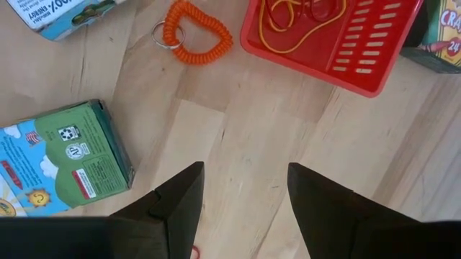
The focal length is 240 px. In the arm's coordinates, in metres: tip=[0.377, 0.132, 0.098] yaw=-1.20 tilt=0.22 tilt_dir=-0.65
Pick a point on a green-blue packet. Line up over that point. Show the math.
Green-blue packet: at (62, 158)
Where the gripper would land: (217, 122)
Gap right in the picture ≈ -0.118 m
Gap up in the picture ≈ -0.015 m
Picture right, in the arm's axes = (cos(yaw), sin(yaw)) = (cos(-1.20), sin(-1.20)) = (0.362, -0.932)
Picture up, in the arm's axes = (-sin(yaw), cos(yaw)) = (0.932, 0.362)
Move = gap right × picture right + gap up × picture up = -0.118 × (0.362, -0.932) + (-0.015) × (0.932, 0.362) = (-0.057, 0.105) m
Target = tip + move = (0.377, 0.132) + (-0.057, 0.105) = (0.320, 0.237) m
Distance to move = √((-0.057)² + 0.105²) = 0.119 m
Already lined up (within 0.02 m)? 0.119 ≥ 0.02, so no
